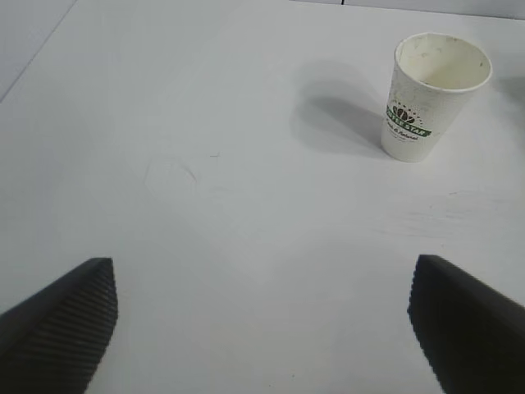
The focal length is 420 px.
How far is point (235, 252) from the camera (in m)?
0.411
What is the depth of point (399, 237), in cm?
42.4
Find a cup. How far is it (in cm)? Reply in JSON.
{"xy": [440, 69], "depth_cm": 45.3}
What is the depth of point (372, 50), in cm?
60.3
